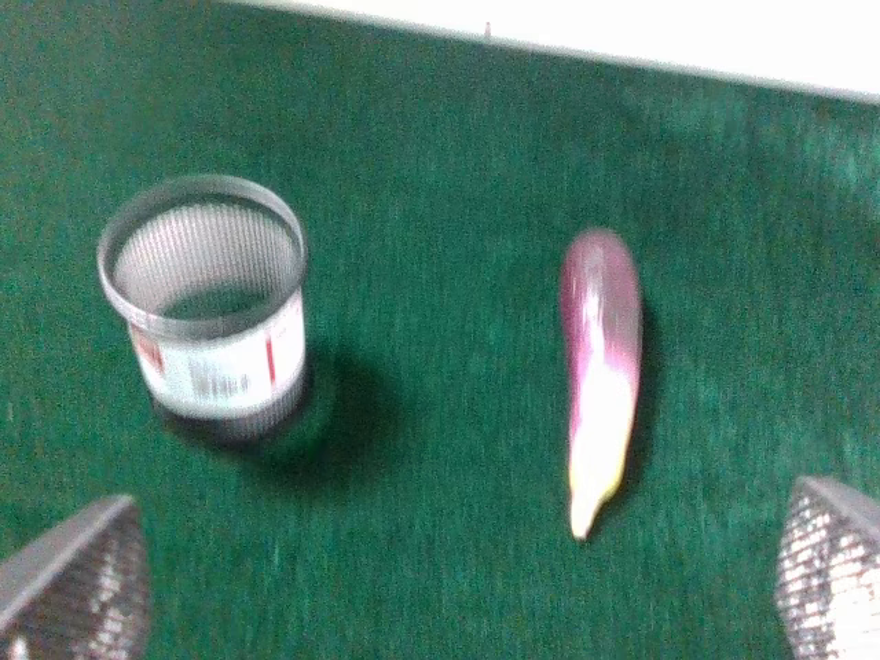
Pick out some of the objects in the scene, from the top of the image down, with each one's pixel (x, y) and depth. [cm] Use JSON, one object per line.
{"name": "black mesh cup", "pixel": [204, 274], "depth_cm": 43.2}
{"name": "purple eggplant", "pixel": [601, 316], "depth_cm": 44.2}

